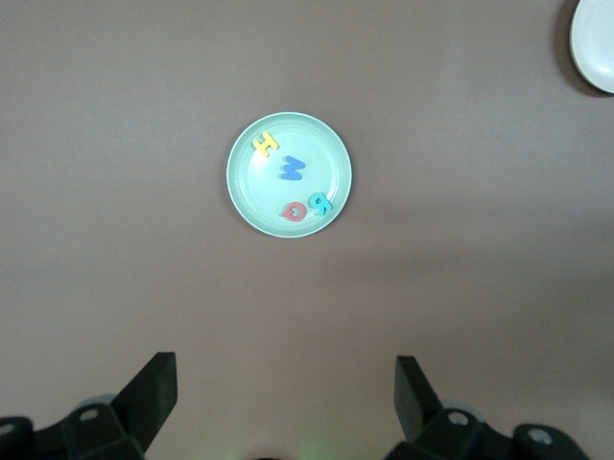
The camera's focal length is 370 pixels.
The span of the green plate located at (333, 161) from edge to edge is 20 cm.
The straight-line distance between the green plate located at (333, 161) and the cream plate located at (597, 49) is 47 cm.
